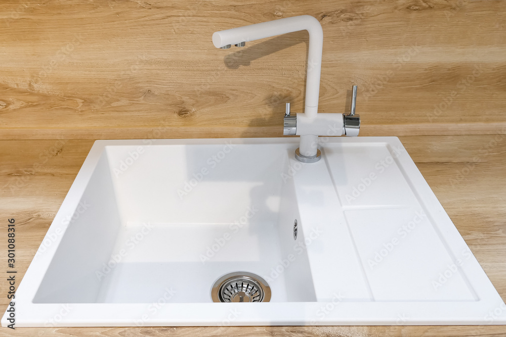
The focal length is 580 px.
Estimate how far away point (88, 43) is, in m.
1.171
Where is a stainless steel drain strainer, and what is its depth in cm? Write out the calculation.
Pixel: (241, 288)
Opposite edges: (211, 289), (270, 288)
Size in pixels = sqrt((270 - 211)^2 + (289 - 288)^2) = 59 px
Real size ≈ 11.0 cm
Depth = focal length * real size / size in pixels = 580 * 11.0 / 59 = 108.1 cm
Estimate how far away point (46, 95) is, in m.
1.225
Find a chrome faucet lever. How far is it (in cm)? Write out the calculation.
Pixel: (352, 117)
Opposite edges: (350, 136), (354, 85)
Size in pixels = sqrt((354 - 350)^2 + (136 - 85)^2) = 51 px
Real size ≈ 9.7 cm
Depth = focal length * real size / size in pixels = 580 * 9.7 / 51 = 110.3 cm
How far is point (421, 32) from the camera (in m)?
1.163
